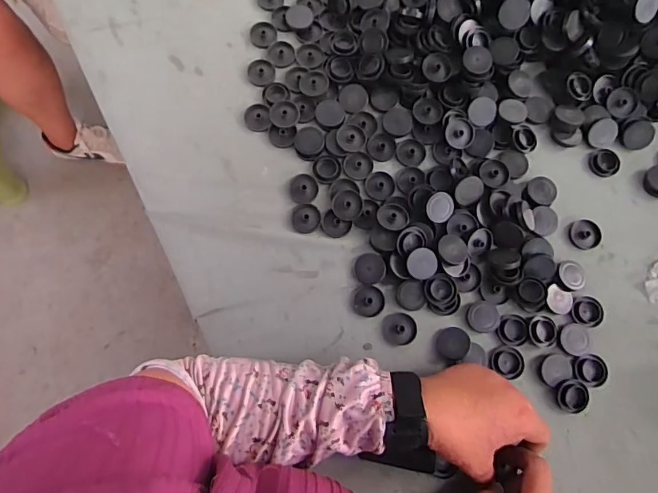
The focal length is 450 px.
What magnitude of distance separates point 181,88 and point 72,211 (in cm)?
82.0

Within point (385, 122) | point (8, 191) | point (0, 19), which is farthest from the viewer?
point (8, 191)

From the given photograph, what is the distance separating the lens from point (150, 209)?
19.24 inches

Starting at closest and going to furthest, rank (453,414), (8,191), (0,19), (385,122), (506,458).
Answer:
(453,414), (506,458), (385,122), (0,19), (8,191)

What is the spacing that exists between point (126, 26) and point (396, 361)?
1.639 ft

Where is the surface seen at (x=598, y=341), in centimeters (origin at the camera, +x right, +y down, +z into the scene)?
(28.1, 9.9, 47.0)

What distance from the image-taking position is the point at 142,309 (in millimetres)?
1133

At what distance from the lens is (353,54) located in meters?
0.520

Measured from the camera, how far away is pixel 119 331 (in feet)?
3.646

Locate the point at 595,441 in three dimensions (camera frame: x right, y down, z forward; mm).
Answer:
(267, 196, 452)

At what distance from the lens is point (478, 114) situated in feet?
1.696

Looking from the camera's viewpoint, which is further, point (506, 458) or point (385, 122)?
point (385, 122)

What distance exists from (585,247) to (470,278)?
0.135m

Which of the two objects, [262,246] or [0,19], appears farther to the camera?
[0,19]

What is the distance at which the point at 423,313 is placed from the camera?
47.3 cm

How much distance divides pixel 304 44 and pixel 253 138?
133mm

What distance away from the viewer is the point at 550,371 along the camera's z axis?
1.499 feet

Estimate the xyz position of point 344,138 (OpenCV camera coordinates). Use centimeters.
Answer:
(1.8, -12.2, 50.5)

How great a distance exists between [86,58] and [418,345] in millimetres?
500

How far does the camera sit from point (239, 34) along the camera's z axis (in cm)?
54.2

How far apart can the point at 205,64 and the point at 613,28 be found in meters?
0.464

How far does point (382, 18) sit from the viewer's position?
1.704 ft
